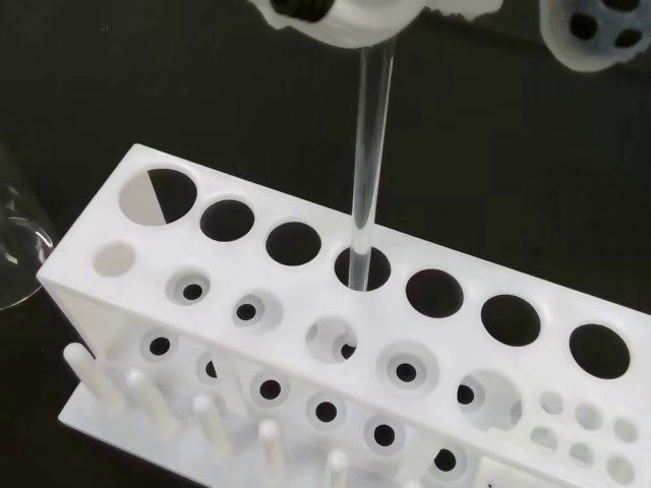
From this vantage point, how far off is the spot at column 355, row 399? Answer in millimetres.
The spot at column 355, row 399 sits about 215 mm away.
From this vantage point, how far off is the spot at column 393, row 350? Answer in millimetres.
The spot at column 393, row 350 sits about 227 mm away.
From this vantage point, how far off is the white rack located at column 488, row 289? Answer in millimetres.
The white rack located at column 488, row 289 sits about 235 mm away.
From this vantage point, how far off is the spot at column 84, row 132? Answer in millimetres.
The spot at column 84, row 132 sits about 388 mm away.
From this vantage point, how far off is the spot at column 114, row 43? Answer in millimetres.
The spot at column 114, row 43 sits about 432 mm away.
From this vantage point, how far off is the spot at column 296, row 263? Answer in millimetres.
The spot at column 296, row 263 sits about 342 mm away.
